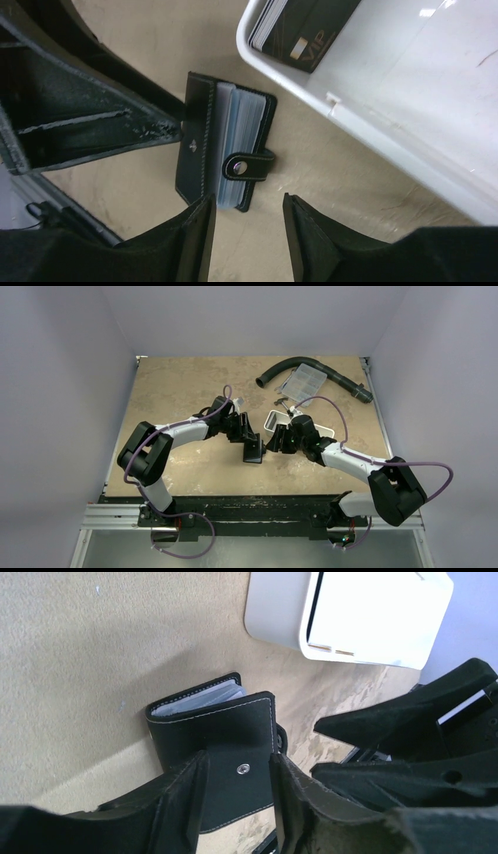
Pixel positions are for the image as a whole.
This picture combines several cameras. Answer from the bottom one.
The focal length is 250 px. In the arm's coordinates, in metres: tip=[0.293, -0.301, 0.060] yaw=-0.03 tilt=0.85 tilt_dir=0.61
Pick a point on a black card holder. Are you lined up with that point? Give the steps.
Black card holder: at (217, 719)
Spot straight below the gripper: (228, 749)
Offset right in the picture ≈ -0.007 m
Offset up in the picture ≈ 0.021 m
Picture right, in the arm's axes = (cos(yaw), sin(yaw)) = (cos(-0.03), sin(-0.03)) = (1.000, -0.030)
Picture up, in the arm's axes = (-sin(yaw), cos(yaw)) = (0.030, 1.000)
Move = offset right × picture right + offset up × picture up = -0.007 × (1.000, -0.030) + 0.021 × (0.030, 1.000) = (-0.006, 0.021) m
Target = tip + move = (0.293, -0.301) + (-0.006, 0.021) = (0.287, -0.280) m
Length of the move = √((-0.006)² + 0.021²) = 0.022 m
Lined up (within 0.02 m)? 0.022 ≥ 0.02, so no
